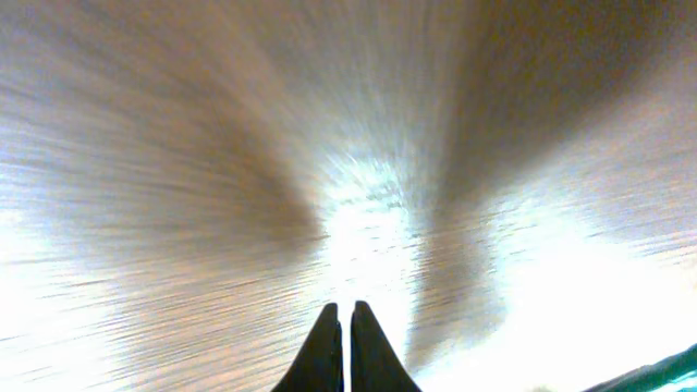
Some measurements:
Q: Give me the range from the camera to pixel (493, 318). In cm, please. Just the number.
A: 17.5
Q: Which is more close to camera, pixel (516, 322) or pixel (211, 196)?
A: pixel (211, 196)
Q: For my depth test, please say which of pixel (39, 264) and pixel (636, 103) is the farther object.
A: pixel (636, 103)
